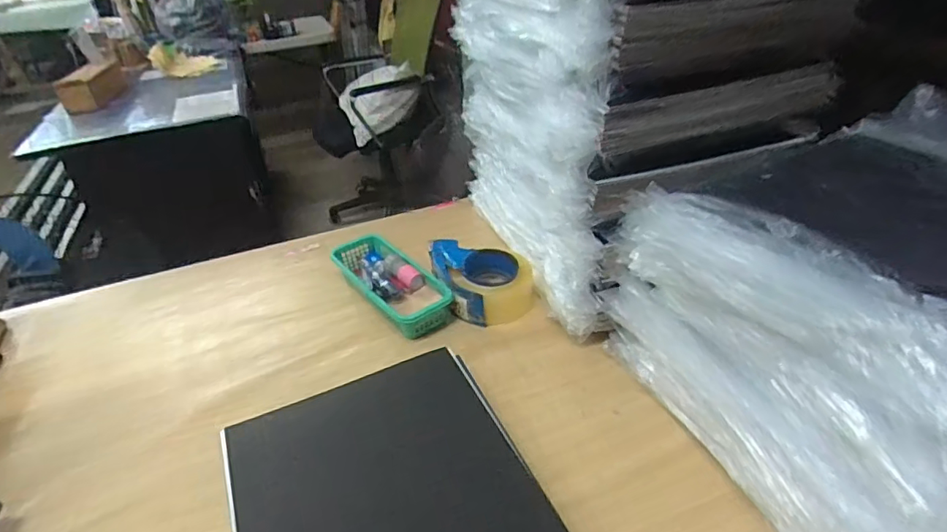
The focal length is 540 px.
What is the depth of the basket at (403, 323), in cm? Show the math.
Edge pixels: (352, 241), (443, 327)
Physical size ≈ 17.7 cm
Apparent size = √((443 - 352)² + (327 - 241)²) = 125 px
Depth = focal length · physical size / apparent size = 540 · 17.7 / 125 = 76.5 cm
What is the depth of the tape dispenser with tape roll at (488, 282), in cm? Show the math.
Edge pixels: (432, 273), (532, 273)
Physical size ≈ 14.0 cm
Apparent size = 532 - 432 = 100 px
Depth = focal length · physical size / apparent size = 540 · 14.0 / 100 = 75.6 cm
